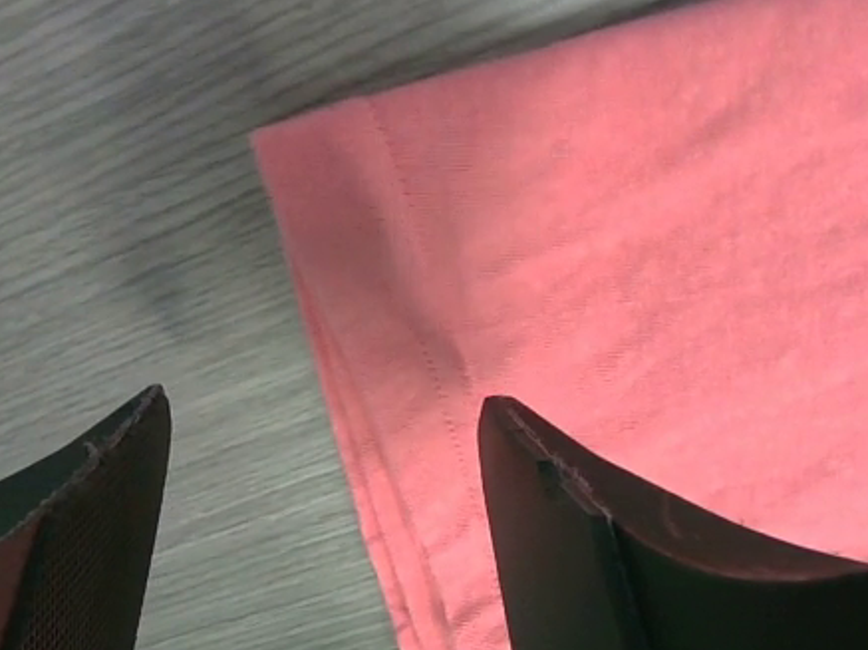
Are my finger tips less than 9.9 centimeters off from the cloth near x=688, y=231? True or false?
true
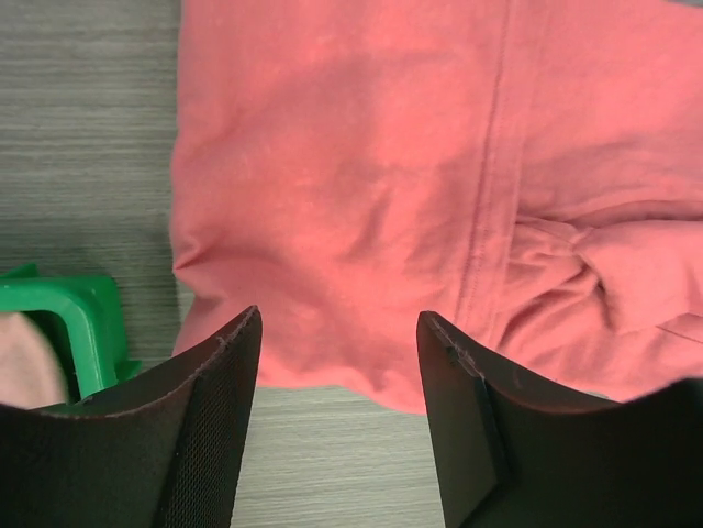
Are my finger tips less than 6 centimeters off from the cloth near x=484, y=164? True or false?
false
